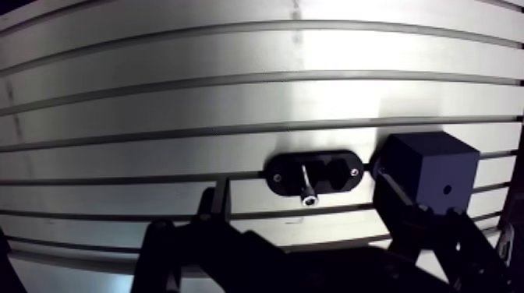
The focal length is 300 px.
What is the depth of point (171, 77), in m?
0.278
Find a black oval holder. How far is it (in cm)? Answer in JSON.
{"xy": [312, 174], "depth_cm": 29.4}
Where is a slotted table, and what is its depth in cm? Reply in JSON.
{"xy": [156, 101], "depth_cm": 28.7}
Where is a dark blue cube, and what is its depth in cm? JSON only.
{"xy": [433, 171], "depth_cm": 23.5}
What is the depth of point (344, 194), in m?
0.320
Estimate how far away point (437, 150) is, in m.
0.243
